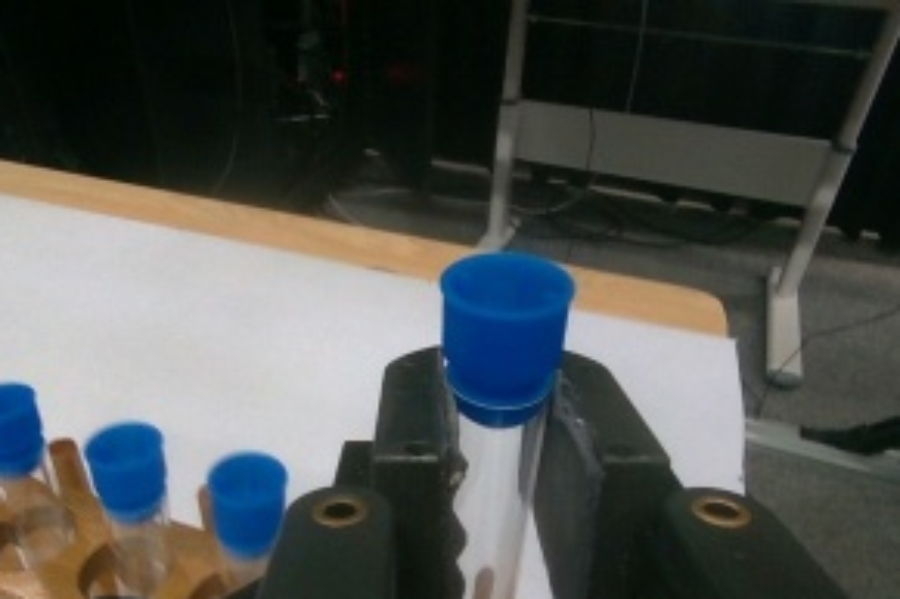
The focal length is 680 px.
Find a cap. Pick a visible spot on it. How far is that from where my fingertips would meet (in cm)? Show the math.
Where the fingertips would meet: pixel (477, 410), depth ≈ 11.2 cm
Cap: pixel (510, 290), depth ≈ 7.0 cm
Ahead = object depth - fingertip depth = 7.0 - 11.2 = -4.2 cm
Right of the fingertips ≈ 0.0 cm
Down from the fingertips ≈ -1.5 cm
Distance = √(ahead² + right² + down²) = √((-4.2)² + 0.0² + (-1.5)²) = 4.5 cm
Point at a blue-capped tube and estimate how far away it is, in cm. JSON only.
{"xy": [125, 448], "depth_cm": 14.8}
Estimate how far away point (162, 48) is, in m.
1.466
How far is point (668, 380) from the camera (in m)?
0.382
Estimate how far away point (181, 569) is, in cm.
16.8
